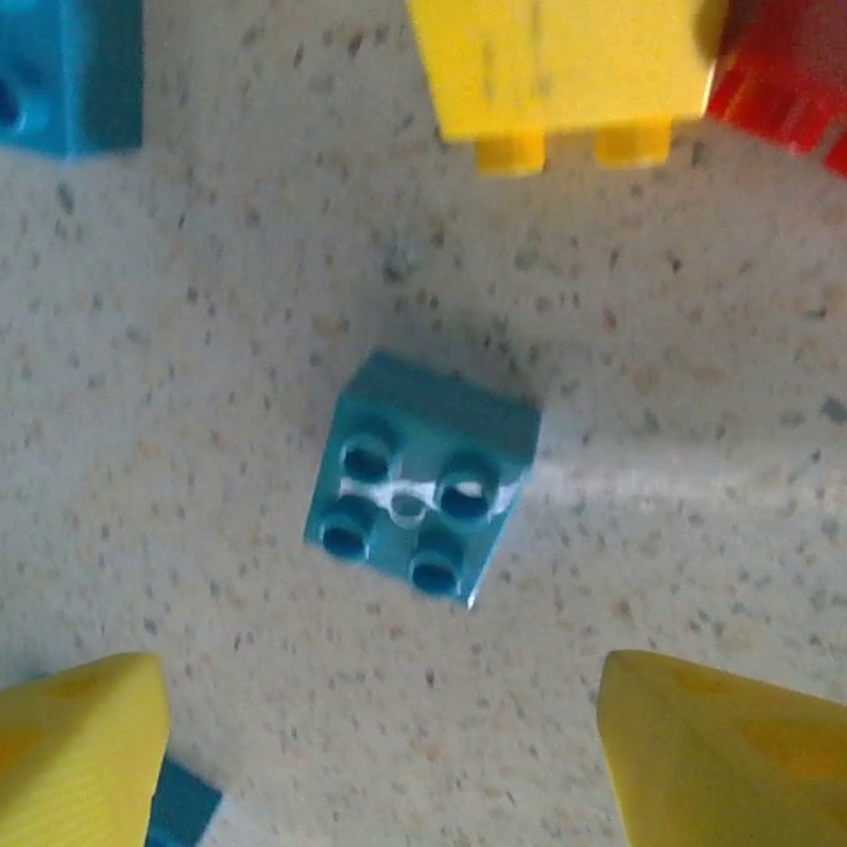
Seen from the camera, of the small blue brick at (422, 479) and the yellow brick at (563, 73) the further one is the small blue brick.
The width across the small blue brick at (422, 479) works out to 31 mm.
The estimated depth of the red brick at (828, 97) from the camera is 64 mm.
